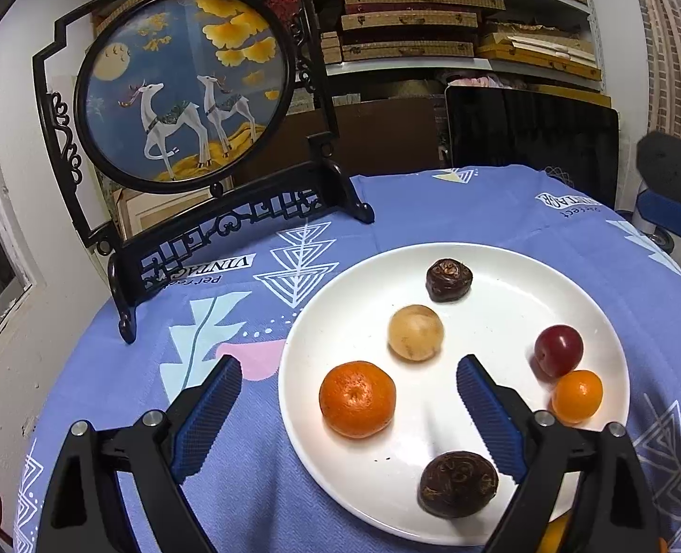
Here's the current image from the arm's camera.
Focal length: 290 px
From the camera's viewpoint, the closer of the black-framed round deer screen at pixel (182, 93) and the pale beige fruit at pixel (415, 332) is the pale beige fruit.
Seen from the camera, the dark wrinkled fruit at pixel (448, 280) lies at a depth of 0.244 metres.
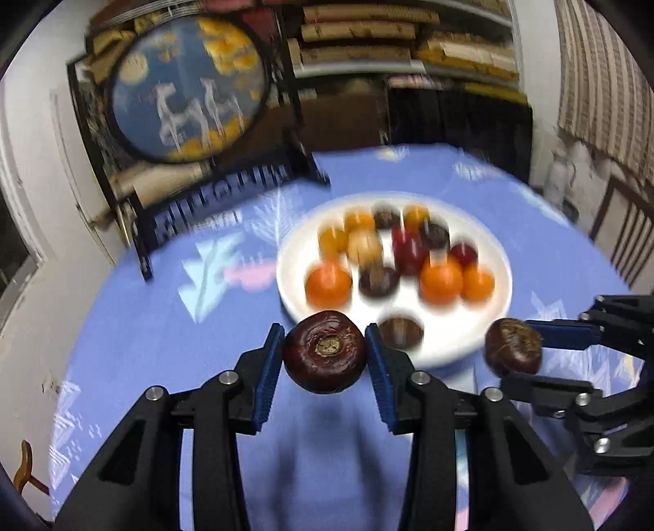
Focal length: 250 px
From the camera's viewpoint, the closer of the dark round fruit at pixel (325, 351) and the round painted screen at pixel (188, 90) is the dark round fruit.
Seen from the camera, the blue patterned cloth at pixel (135, 335) lies at a depth of 0.250 metres.
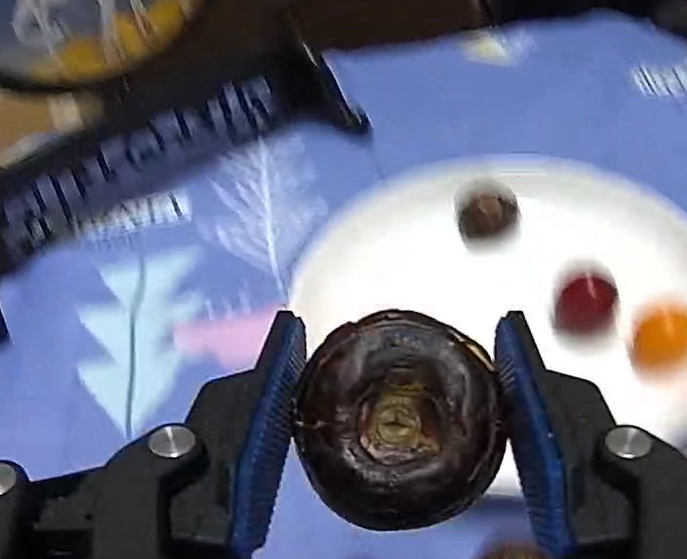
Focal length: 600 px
From the camera's viewpoint, the closer of the tablecloth at pixel (36, 350) and the dark wrinkled fruit at pixel (402, 423) is the dark wrinkled fruit.
Seen from the camera, the spot at (544, 491) lies at a depth of 0.078 metres.
